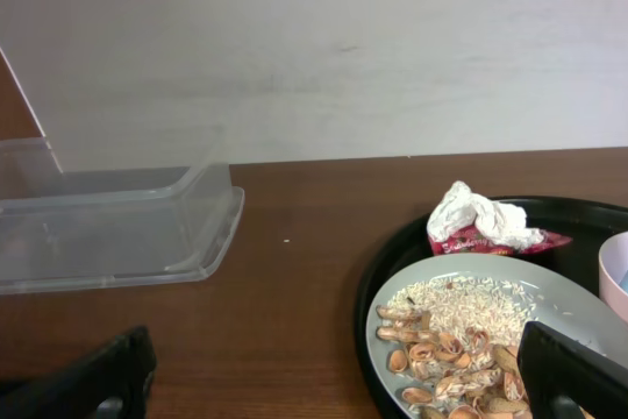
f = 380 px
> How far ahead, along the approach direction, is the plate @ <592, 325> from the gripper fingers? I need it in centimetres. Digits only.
15.1
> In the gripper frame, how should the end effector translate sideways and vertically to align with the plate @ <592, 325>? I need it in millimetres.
197 to the right; 136 down
